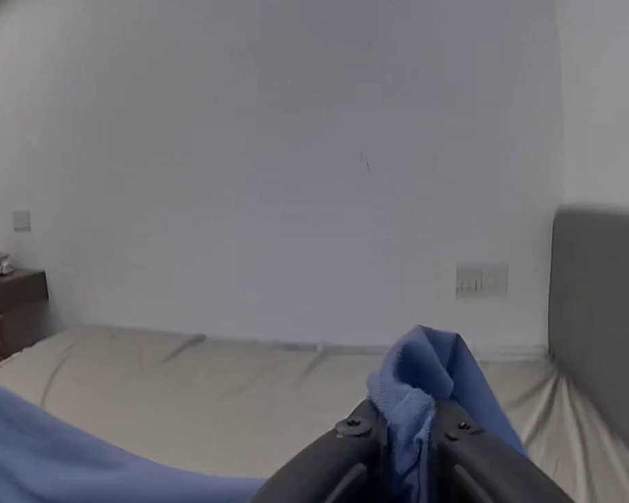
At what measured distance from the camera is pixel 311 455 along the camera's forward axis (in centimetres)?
8.1

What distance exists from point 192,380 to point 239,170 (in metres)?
0.728

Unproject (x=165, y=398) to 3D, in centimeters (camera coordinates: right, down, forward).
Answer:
(-44.5, 41.3, 104.5)

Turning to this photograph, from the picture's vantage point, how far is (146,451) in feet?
2.617

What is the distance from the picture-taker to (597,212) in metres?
0.775

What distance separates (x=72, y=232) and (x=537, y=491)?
1.981 m

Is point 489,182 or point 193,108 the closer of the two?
point 489,182

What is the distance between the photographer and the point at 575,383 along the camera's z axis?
0.880m

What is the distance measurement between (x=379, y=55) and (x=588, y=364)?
1.165m

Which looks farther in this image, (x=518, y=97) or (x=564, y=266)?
(x=518, y=97)

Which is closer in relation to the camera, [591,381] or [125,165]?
[591,381]

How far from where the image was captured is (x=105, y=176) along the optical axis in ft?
5.076

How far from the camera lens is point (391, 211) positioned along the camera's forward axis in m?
1.275

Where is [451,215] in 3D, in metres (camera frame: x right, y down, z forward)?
(0.451, -0.120, 1.226)

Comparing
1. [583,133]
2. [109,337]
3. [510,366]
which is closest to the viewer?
[583,133]

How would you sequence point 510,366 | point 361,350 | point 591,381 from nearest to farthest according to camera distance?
point 591,381
point 510,366
point 361,350

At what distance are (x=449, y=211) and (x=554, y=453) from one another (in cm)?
81.9

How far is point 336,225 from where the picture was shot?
4.357 ft

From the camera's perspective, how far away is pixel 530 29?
1.057 meters

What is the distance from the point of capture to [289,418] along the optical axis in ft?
3.106

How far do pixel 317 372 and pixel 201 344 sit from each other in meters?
0.505

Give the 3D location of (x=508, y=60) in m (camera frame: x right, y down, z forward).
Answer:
(0.627, -0.659, 1.098)

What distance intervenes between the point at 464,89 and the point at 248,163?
0.791m
